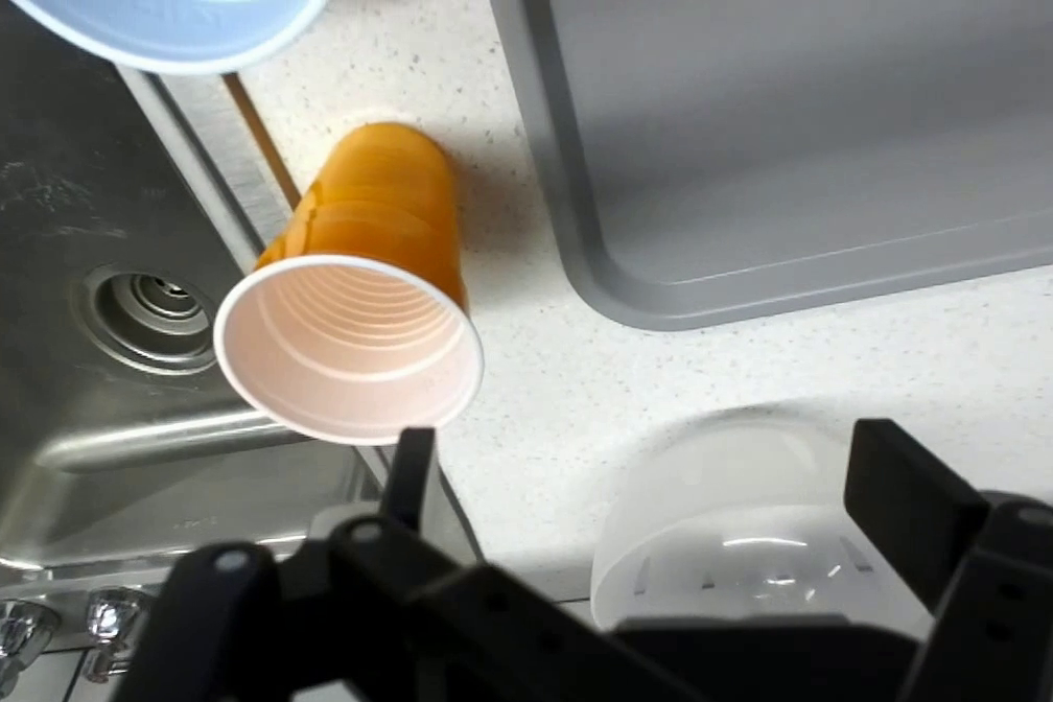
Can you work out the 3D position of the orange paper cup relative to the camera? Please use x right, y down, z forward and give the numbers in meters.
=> [-0.063, -0.012, 0.316]
